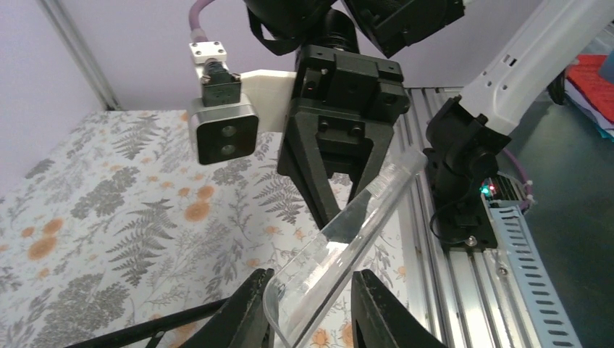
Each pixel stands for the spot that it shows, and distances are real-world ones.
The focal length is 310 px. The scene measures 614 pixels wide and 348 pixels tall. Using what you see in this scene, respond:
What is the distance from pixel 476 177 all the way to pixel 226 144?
0.324m

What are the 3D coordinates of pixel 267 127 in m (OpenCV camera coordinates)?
(-0.030, -0.033, 0.232)

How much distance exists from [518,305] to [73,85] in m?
0.924

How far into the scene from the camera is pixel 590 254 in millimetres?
394

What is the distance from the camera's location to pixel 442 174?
44.0 centimetres

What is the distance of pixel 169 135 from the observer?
0.662 metres

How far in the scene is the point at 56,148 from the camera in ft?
2.174

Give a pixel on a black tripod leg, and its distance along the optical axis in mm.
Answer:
(145, 329), 258 mm

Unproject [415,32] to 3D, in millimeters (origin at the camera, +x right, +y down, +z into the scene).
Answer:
(83, -108, 240)

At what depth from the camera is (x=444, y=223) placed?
1.430ft

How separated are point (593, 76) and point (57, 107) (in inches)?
44.90

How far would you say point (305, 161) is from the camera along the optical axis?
183 mm

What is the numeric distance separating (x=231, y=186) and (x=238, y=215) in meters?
0.067

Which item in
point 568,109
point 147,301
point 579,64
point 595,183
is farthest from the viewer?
point 579,64

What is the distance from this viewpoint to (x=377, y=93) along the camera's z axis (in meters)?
0.188

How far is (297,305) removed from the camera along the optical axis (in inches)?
2.86

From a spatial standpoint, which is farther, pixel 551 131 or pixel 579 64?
pixel 579 64
